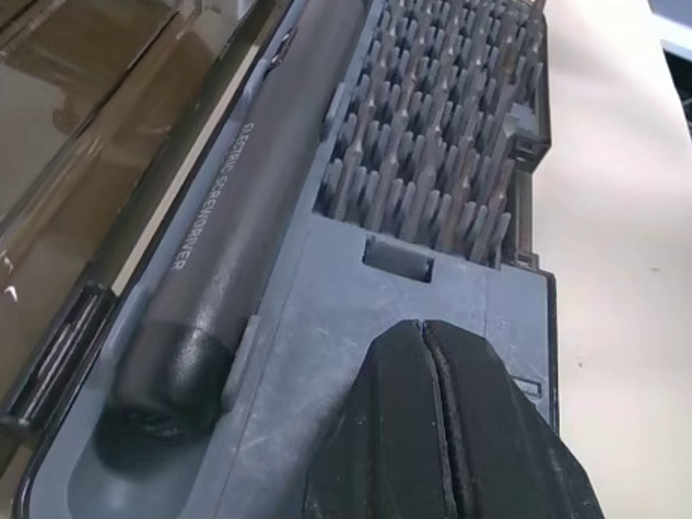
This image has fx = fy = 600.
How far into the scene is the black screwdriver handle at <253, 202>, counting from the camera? Roughly 117mm
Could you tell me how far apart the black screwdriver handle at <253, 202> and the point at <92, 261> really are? Roughly 33mm
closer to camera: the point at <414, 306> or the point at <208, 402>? The point at <208, 402>
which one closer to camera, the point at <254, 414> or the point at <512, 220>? The point at <254, 414>
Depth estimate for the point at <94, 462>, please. Roughly 88mm
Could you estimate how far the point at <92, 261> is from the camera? Roughly 117mm
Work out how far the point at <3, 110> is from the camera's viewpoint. Roughly 133mm
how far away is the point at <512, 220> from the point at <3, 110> Roughly 116mm
